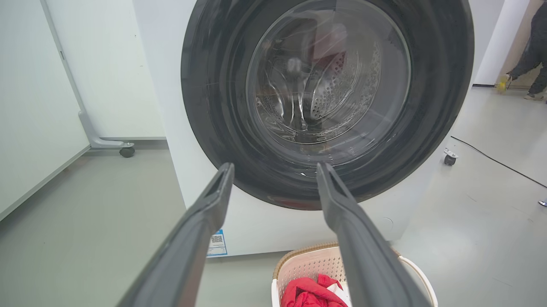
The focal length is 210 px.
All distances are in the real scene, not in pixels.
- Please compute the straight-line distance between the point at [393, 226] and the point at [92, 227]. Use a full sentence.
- The distance from the point at [393, 226] to the point at [92, 227] is 96.6 centimeters.
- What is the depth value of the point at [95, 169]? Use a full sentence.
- The point at [95, 169] lies at roughly 96.2 centimeters from the camera.
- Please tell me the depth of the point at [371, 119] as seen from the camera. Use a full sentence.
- The image puts the point at [371, 119] at a depth of 43.1 centimeters.
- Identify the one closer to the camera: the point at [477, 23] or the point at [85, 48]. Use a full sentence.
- Between the point at [477, 23] and the point at [85, 48], the one more in the foreground is the point at [477, 23].
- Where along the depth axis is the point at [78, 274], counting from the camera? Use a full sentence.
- The distance from the camera to the point at [78, 274] comes out to 54.8 centimeters.
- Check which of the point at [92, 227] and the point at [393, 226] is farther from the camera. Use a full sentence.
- Comparing how far the point at [92, 227] and the point at [393, 226] are from the camera, the farther is the point at [92, 227].
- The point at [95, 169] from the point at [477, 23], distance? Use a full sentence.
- Taking depth into account, the point at [95, 169] and the point at [477, 23] are 136.5 centimeters apart.
